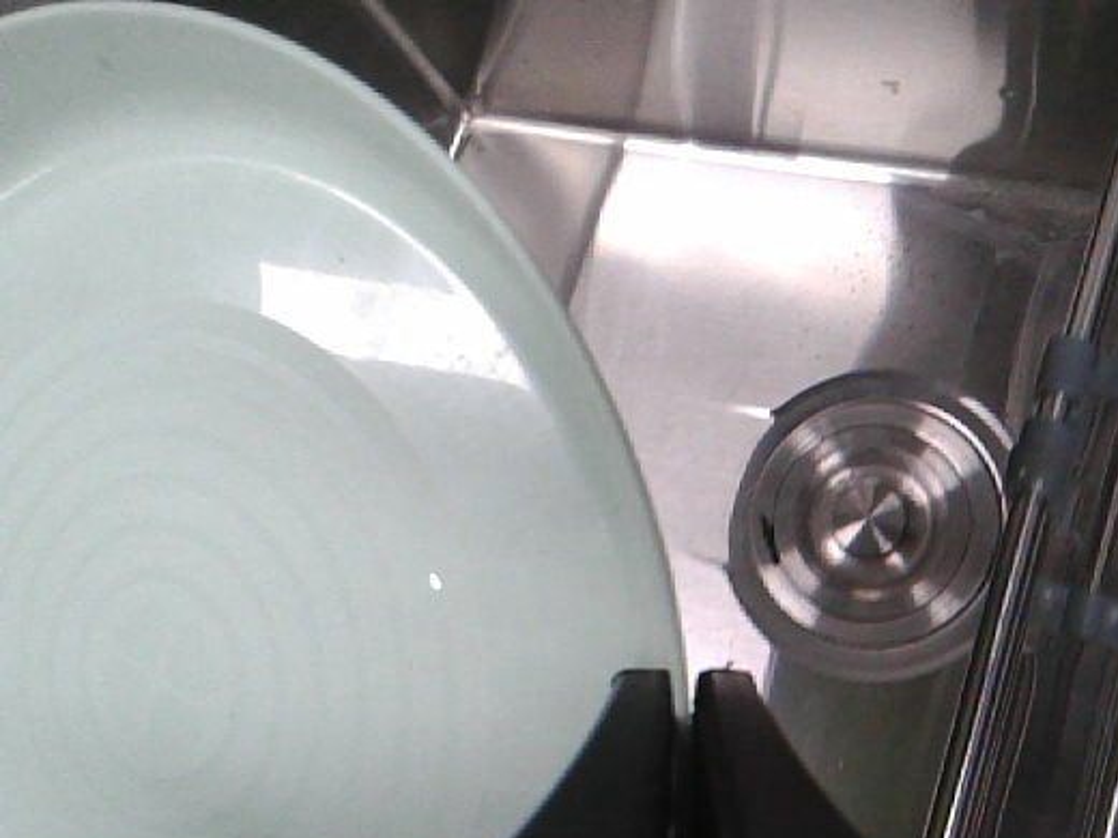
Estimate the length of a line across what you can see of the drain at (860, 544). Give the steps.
Real span ≈ 13.7 cm
Edge pixels: (829, 673), (901, 377)
Apparent span = √((901 - 829)² + (673 - 377)²) = 305 px
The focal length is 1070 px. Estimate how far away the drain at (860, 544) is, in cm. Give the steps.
Distance = focal length × real span / apparent span = 1070 × 13.7 / 305 = 48.1 cm
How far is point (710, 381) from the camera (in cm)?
51.6
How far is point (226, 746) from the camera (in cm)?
17.1
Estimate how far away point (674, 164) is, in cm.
54.6
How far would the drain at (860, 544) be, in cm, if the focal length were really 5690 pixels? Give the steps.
Distance = focal length × real span / apparent span = 5690 × 13.7 / 305 = 255.6 cm
